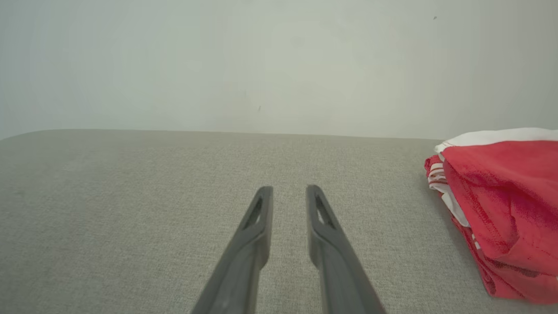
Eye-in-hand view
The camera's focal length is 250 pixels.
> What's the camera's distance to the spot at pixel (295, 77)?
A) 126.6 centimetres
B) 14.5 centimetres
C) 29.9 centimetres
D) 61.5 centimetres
D)
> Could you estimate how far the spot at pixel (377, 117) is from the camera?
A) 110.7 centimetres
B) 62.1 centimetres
B)
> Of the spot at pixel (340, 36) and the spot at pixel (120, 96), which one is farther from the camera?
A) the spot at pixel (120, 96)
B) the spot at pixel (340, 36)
A)
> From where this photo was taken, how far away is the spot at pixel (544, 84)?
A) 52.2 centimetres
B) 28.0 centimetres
A)
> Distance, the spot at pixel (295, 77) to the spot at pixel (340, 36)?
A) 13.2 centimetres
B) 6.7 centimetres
A)
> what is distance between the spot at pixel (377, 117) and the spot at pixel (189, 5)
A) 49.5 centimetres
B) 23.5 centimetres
A)
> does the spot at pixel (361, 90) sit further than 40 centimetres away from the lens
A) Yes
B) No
A)
